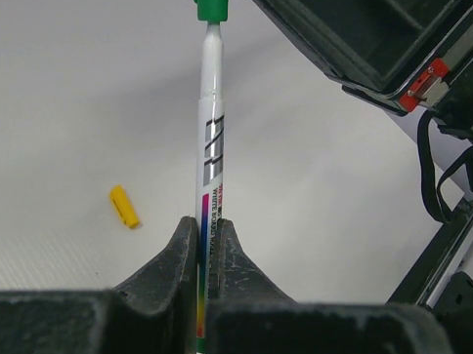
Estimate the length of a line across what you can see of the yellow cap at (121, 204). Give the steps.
Actual size ≈ 4.4 cm
Edges: (113, 187), (134, 228)
Apparent size = √((134 - 113)² + (228 - 187)²) = 46 px
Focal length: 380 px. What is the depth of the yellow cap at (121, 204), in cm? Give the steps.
Distance from the camera = focal length × actual size / apparent size = 380 × 4.4 / 46 = 36.3 cm
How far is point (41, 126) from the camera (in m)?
0.37
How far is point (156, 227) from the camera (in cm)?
36.0
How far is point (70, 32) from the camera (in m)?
0.44
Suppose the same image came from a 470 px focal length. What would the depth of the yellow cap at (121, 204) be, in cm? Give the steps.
Distance from the camera = focal length × actual size / apparent size = 470 × 4.4 / 46 = 45.0 cm
